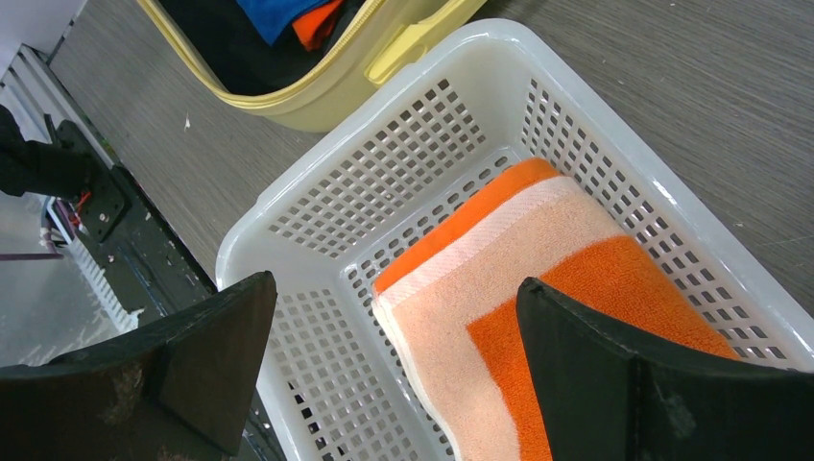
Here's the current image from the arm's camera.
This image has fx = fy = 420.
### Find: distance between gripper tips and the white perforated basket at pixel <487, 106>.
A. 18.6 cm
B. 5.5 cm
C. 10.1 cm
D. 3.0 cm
A

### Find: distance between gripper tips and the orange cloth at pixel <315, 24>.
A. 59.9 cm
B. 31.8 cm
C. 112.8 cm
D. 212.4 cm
B

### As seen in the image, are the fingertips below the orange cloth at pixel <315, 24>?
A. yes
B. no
A

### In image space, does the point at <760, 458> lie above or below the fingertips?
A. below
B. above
A

